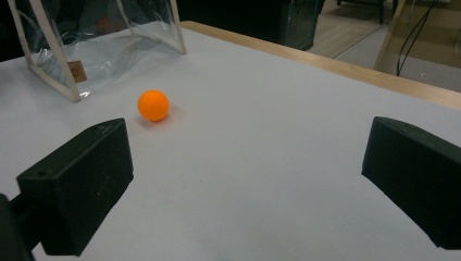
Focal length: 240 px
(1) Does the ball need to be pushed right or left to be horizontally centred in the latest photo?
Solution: right
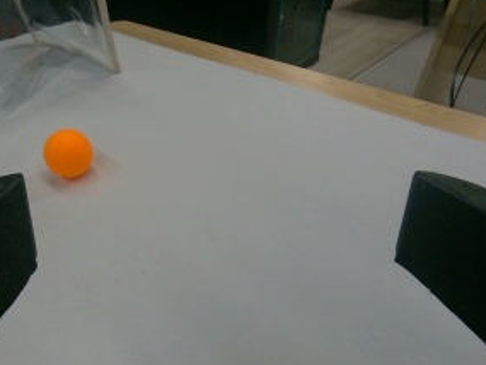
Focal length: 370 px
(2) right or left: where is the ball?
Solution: left
